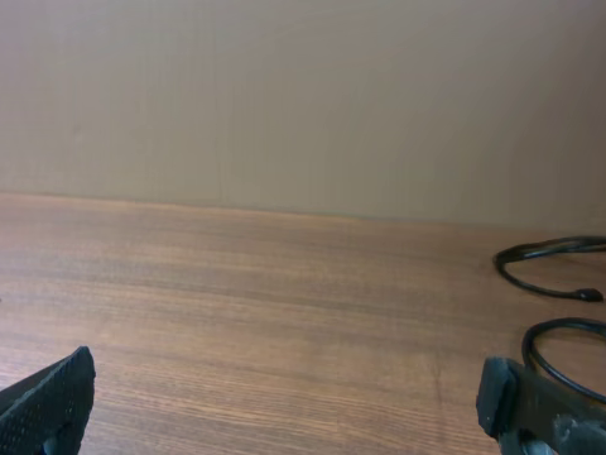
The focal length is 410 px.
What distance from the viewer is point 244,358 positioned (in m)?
0.360

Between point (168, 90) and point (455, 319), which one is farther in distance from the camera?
point (168, 90)

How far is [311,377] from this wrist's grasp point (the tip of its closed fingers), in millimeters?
264

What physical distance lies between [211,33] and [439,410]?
0.522m

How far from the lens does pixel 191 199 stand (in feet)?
2.181

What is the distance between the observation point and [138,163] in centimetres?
65.0

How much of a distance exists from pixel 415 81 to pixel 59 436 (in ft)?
1.829

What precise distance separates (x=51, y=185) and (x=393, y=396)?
2.147 feet

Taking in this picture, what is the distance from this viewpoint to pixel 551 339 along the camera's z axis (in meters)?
0.394

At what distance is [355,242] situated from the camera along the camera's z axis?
564mm

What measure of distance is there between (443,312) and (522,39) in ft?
1.162

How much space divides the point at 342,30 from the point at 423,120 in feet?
0.529

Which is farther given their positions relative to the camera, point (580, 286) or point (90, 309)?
point (580, 286)

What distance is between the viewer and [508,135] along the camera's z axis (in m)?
0.559

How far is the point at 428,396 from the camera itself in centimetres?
32.7

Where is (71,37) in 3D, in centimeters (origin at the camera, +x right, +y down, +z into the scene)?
(-33.5, -27.5, 57.8)

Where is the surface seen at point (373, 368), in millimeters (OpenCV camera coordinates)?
(60, 121, 354)

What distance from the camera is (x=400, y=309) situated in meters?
0.430

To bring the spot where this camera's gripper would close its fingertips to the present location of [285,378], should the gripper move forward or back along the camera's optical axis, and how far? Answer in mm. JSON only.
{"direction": "forward", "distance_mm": 245}

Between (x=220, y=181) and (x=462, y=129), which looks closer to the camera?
(x=462, y=129)

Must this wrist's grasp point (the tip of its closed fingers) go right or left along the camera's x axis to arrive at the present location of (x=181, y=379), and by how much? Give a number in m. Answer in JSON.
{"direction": "left", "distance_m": 0.098}

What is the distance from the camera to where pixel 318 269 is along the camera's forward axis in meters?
0.496

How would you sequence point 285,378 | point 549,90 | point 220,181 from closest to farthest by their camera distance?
point 285,378
point 549,90
point 220,181

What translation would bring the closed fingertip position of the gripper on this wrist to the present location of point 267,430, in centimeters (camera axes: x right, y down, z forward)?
(-2.3, 11.2, 20.0)

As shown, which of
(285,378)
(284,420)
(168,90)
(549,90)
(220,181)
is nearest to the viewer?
(284,420)

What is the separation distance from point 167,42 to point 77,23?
135mm

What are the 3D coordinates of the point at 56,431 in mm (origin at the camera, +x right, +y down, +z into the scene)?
(-49, 41, 80)
